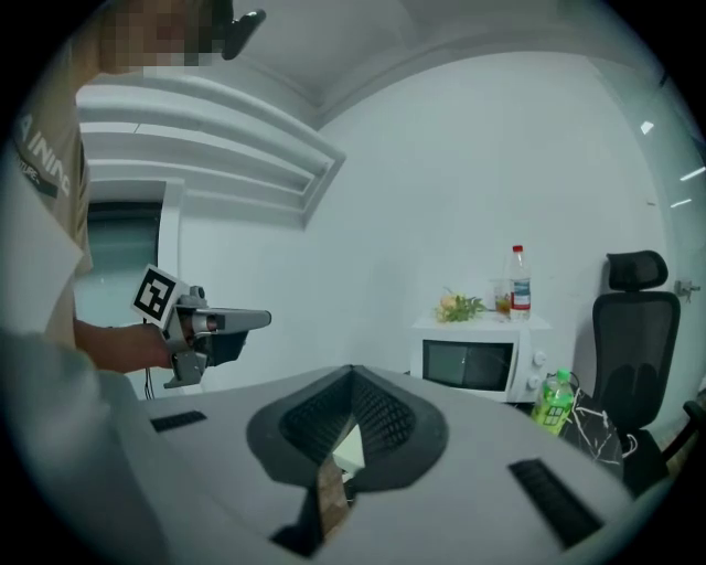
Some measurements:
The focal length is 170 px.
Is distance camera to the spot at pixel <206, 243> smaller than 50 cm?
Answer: No.
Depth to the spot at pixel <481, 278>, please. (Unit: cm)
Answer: Approximately 65.0 cm.
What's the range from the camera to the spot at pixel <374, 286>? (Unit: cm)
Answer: Approximately 98.6 cm.
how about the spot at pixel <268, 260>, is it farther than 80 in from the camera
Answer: No.
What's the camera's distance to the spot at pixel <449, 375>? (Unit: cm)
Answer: Approximately 43.9 cm.
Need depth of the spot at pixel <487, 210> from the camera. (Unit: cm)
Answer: Approximately 60.9 cm.
